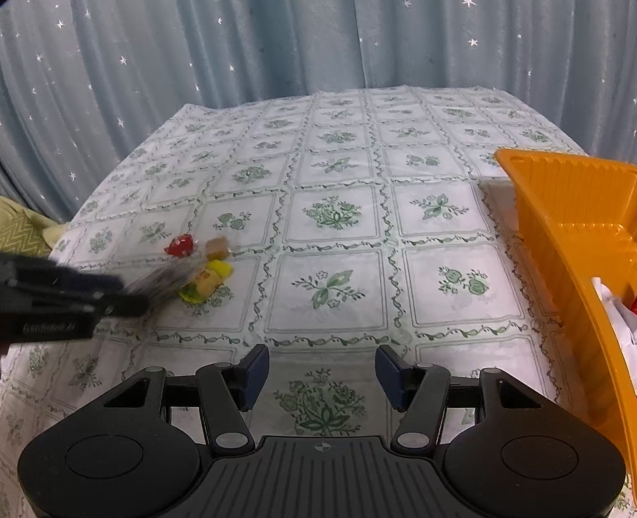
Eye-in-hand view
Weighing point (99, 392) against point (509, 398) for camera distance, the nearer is point (509, 398).
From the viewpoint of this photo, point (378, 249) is 0.24 m away.
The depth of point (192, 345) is 0.21 m.
